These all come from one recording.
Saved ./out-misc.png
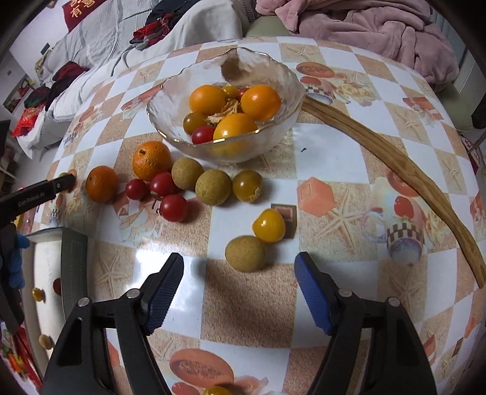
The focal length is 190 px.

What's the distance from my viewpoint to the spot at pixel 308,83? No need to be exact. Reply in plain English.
178 mm or so.

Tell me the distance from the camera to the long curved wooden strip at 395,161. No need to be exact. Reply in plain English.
That's 123 mm.

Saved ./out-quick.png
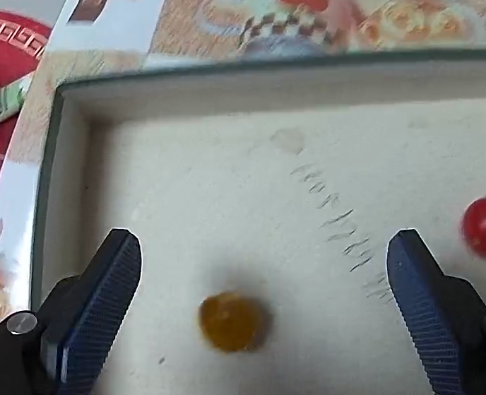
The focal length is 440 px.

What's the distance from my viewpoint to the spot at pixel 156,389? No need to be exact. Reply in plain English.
The depth is 157 mm.

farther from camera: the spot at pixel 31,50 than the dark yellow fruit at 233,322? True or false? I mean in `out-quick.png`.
true

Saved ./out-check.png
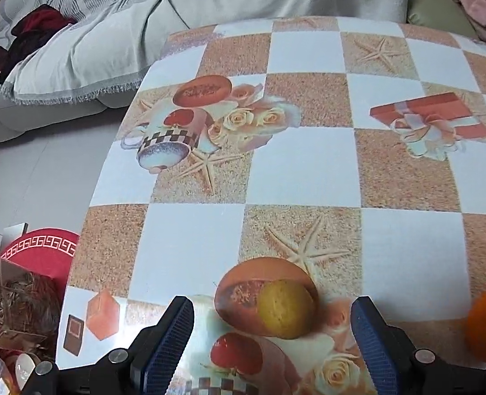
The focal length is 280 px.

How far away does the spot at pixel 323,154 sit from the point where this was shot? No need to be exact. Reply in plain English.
Maybe 169 mm.

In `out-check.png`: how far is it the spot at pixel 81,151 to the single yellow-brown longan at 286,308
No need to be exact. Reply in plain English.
1308 mm

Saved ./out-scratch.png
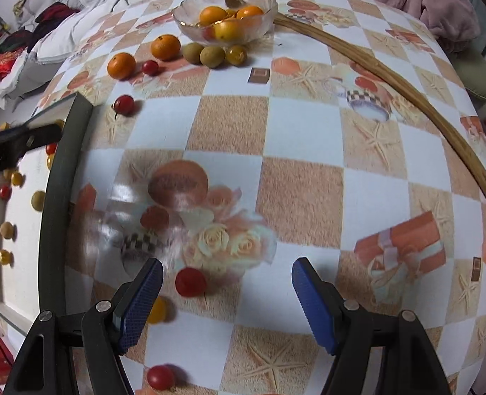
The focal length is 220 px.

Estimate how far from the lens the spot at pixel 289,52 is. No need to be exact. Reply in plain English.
Its depth is about 206 mm.

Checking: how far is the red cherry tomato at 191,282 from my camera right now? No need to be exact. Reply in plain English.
Looks like 134 mm.

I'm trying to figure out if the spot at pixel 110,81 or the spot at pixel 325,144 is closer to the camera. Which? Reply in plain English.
the spot at pixel 325,144

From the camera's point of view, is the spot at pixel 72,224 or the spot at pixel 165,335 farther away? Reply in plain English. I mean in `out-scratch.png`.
The spot at pixel 72,224.

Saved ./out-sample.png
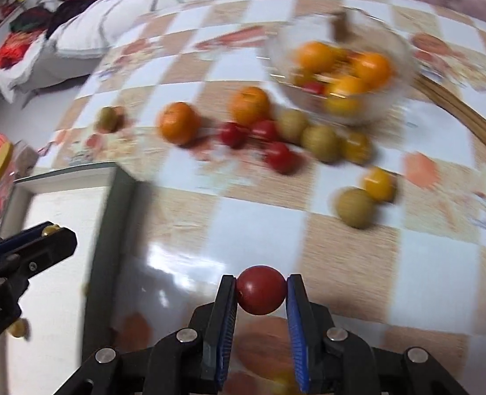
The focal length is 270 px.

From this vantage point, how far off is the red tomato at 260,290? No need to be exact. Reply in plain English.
About 107 mm.

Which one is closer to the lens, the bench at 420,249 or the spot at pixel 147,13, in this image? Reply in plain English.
The bench at 420,249, I think.

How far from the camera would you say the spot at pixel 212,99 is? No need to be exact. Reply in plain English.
It's 258 mm away.

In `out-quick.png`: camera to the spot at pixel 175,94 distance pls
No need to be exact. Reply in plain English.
Roughly 168 mm.

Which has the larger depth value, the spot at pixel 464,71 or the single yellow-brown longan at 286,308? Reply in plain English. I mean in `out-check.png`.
The spot at pixel 464,71 sits farther back.

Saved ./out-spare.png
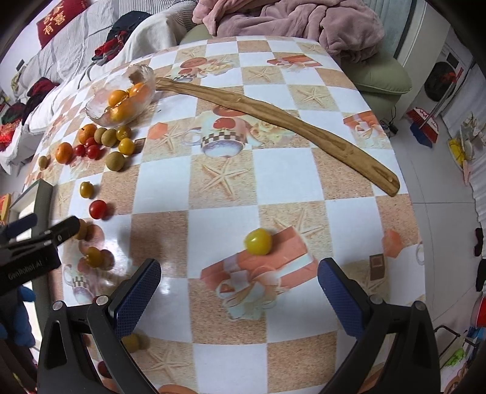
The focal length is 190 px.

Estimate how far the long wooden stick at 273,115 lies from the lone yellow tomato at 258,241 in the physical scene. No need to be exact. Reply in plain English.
Around 146 mm, point to point.

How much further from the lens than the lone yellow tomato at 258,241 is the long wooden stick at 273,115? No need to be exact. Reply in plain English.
The gap is 51 mm.

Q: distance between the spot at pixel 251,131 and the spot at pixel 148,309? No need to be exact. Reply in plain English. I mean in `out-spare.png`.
I'd say 220 mm.

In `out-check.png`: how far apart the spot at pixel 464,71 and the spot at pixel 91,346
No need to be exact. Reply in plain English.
Straight line: 376 mm.

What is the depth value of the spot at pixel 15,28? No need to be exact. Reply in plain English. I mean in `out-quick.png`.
About 458 mm.

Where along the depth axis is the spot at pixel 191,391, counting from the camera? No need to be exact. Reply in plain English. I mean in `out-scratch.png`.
That's 120 mm.

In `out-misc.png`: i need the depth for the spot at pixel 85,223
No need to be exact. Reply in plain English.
Depth: 164 mm.

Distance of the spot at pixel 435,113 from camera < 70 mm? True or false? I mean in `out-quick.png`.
false

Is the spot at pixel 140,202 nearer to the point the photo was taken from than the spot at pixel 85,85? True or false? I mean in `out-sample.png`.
true

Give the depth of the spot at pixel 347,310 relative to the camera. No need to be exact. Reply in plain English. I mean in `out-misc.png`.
I'd estimate 59 mm.

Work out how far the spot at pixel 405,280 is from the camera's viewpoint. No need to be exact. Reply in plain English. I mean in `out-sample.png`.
143 mm from the camera.

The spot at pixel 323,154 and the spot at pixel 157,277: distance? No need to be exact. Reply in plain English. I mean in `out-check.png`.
Best guess: 126 mm.

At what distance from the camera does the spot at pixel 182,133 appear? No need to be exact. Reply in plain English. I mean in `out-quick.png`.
The spot at pixel 182,133 sits about 183 mm away.

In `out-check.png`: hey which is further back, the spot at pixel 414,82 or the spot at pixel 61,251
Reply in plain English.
The more distant is the spot at pixel 61,251.

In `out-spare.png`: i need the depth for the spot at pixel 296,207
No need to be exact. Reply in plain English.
Its depth is about 170 mm.

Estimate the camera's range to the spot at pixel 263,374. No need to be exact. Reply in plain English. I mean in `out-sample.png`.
143 mm, roughly.

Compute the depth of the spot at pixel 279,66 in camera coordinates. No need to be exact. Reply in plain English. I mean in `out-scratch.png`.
200 mm.

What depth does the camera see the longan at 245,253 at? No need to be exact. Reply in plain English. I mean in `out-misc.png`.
Roughly 109 mm from the viewpoint.

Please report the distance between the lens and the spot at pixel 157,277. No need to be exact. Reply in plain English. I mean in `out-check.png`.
Close to 152 mm.

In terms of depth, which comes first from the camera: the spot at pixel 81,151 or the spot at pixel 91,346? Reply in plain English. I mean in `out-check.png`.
The nearer one is the spot at pixel 91,346.

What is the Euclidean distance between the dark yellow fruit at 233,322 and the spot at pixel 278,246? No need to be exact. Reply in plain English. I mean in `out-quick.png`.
36 mm or so.

